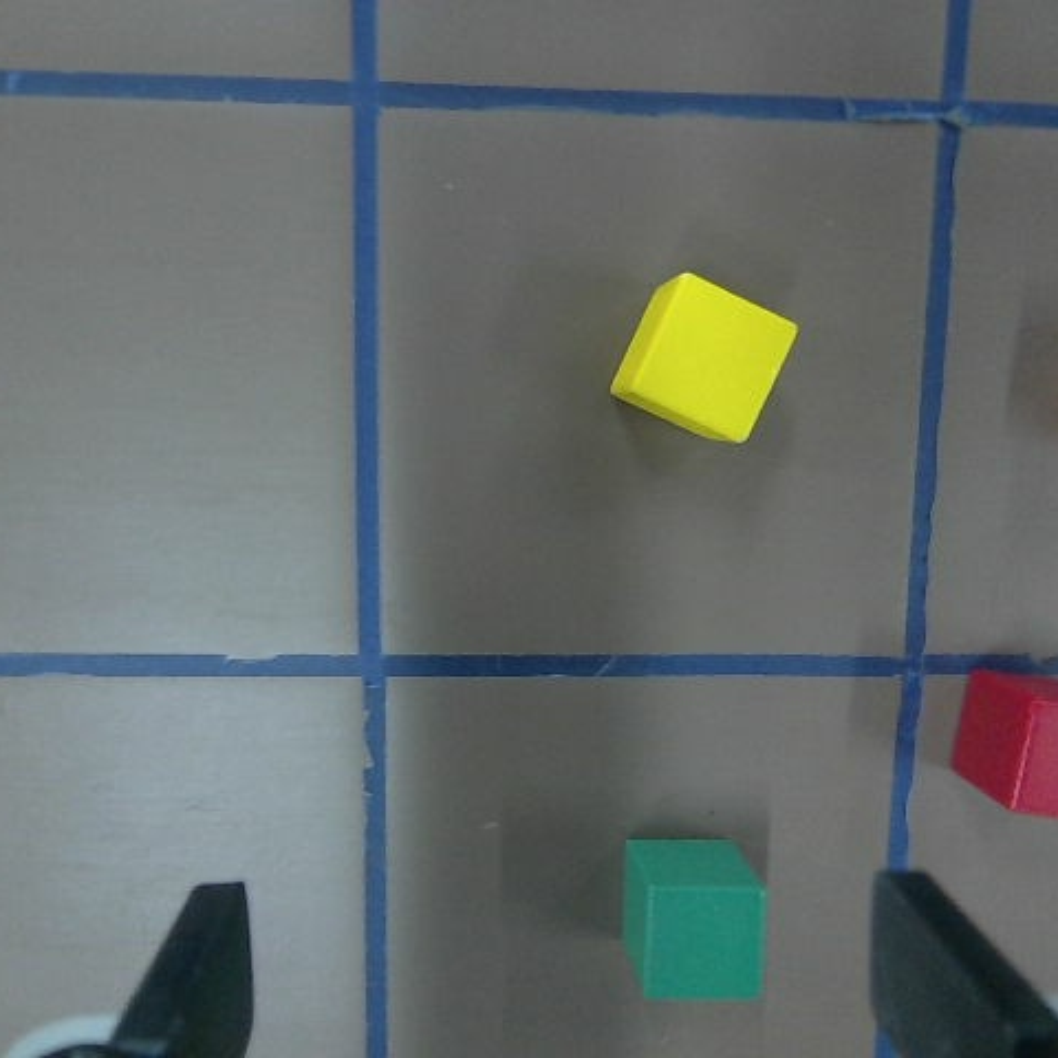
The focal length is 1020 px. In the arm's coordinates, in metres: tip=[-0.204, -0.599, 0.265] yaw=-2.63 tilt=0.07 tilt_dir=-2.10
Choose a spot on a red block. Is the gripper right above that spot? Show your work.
Red block: at (1048, 748)
Going straight down, the gripper lands at: (465, 615)
Offset right in the image ~ 0.234 m
Offset up in the image ~ -0.056 m
Image right, in the arm's axes = (cos(yaw), sin(yaw)) = (cos(-2.63), sin(-2.63)) = (-0.872, -0.490)
Image up, in the arm's axes = (-sin(yaw), cos(yaw)) = (0.490, -0.872)
Move = offset right * image right + offset up * image up = 0.234 * (-0.872, -0.490) + (-0.056) * (0.490, -0.872) = (-0.231, -0.066) m
Goal = tip + move = (-0.204, -0.599) + (-0.231, -0.066) = (-0.435, -0.665) m
Length of the move = sqrt((-0.231)**2 + (-0.066)**2) = 0.240 m
Lined up (within 0.02 m)? 0.240 >= 0.02, so no
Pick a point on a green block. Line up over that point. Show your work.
Green block: at (695, 902)
Going straight down, the gripper lands at: (465, 615)
Offset right in the image ~ 0.089 m
Offset up in the image ~ -0.114 m
Image right, in the arm's axes = (cos(yaw), sin(yaw)) = (cos(-2.63), sin(-2.63)) = (-0.872, -0.490)
Image up, in the arm's axes = (-sin(yaw), cos(yaw)) = (0.490, -0.872)
Move = offset right * image right + offset up * image up = 0.089 * (-0.872, -0.490) + (-0.114) * (0.490, -0.872) = (-0.133, 0.056) m
Goal = tip + move = (-0.204, -0.599) + (-0.133, 0.056) = (-0.337, -0.543) m
Length of the move = sqrt((-0.133)**2 + 0.056**2) = 0.144 m
Lined up already (within 0.02 m)? 0.144 >= 0.02, so no
